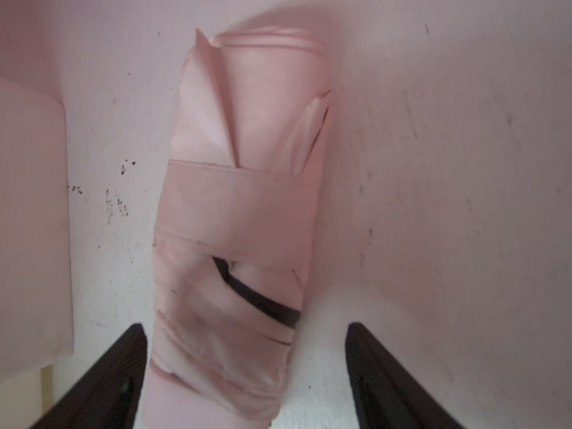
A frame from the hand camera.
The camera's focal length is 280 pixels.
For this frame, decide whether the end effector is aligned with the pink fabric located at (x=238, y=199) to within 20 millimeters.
No
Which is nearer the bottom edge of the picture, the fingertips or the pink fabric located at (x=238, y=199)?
The fingertips
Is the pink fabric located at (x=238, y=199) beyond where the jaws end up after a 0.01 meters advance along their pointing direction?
Yes
